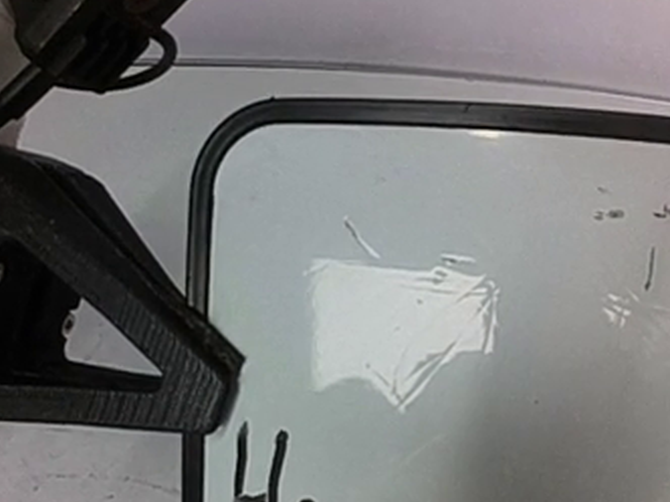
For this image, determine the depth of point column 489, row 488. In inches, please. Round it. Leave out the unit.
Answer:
6
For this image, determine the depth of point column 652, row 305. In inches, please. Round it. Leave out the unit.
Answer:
5
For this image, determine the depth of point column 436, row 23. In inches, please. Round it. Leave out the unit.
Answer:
23
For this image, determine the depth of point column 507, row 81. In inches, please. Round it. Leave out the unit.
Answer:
24
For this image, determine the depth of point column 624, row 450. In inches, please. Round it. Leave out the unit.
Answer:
5
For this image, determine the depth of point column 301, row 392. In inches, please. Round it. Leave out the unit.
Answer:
6
